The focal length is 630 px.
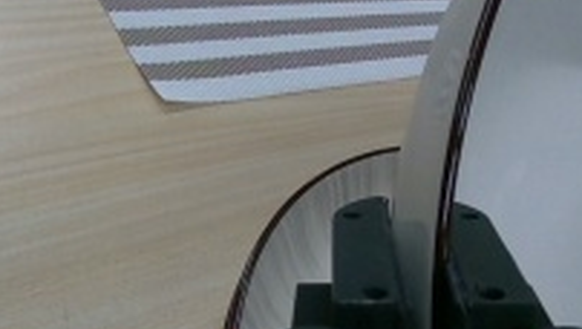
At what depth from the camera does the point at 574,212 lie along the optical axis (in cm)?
17.1

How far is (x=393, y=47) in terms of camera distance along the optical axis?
324 millimetres

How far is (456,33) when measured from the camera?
0.301 feet

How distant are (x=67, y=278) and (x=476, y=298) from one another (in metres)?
0.14

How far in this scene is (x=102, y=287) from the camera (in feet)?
0.62

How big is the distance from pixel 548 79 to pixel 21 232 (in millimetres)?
157

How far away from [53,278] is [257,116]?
105 mm

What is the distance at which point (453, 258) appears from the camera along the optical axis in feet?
0.28

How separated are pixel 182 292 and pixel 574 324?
0.385 ft

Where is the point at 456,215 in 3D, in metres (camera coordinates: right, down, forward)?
(0.029, 0.009, 0.105)

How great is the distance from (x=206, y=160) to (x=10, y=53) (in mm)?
82

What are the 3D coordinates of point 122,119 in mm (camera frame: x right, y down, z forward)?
(-60, -16, 237)

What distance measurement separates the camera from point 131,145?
229mm

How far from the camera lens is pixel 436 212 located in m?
0.08

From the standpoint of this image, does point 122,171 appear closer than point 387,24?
Yes

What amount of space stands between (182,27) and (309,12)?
7.1 cm

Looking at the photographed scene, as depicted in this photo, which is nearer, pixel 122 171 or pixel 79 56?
pixel 122 171

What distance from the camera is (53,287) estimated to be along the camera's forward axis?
18.5 cm

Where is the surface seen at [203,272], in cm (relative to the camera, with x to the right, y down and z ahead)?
(-2.7, 3.5, 20.2)

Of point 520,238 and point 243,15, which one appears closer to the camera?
point 520,238

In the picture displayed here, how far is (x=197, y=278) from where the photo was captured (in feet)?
0.65

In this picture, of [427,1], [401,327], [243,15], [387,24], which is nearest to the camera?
[401,327]

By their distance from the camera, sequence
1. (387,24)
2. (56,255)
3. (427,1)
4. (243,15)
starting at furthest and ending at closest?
(427,1), (387,24), (243,15), (56,255)
